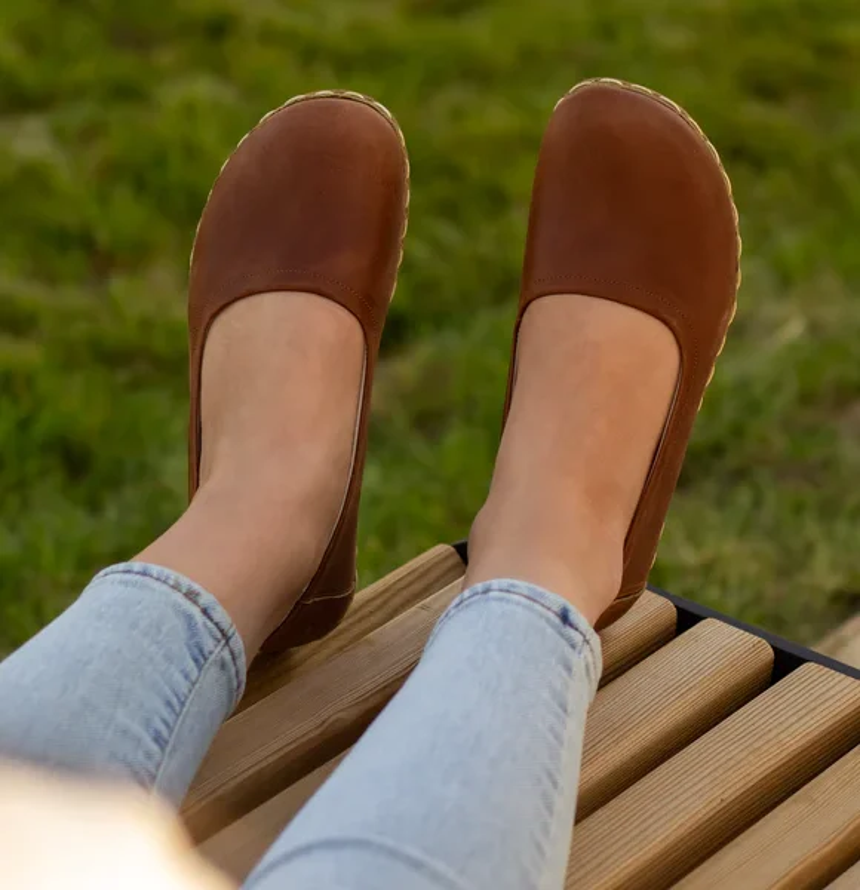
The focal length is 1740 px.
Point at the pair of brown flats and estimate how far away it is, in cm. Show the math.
Location: (580, 241)
Opposite edges: (193, 276), (736, 249)
Span in the image = √((736 - 193)² + (276 - 249)²) = 544 px
Real span ≈ 24.3 cm
Distance from the camera = focal length · real span / span in the image = 1740 · 24.3 / 544 = 77.7 cm
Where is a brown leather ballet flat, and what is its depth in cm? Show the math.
Location: (322, 248)
Opposite edges: (300, 644), (309, 97)
Span in the image = √((309 - 300)² + (644 - 97)²) = 547 px
Real span ≈ 24.7 cm
Distance from the camera = focal length · real span / span in the image = 1740 · 24.7 / 547 = 78.6 cm
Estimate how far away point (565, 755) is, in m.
0.56
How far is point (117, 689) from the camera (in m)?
0.56
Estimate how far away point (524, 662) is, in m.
0.57
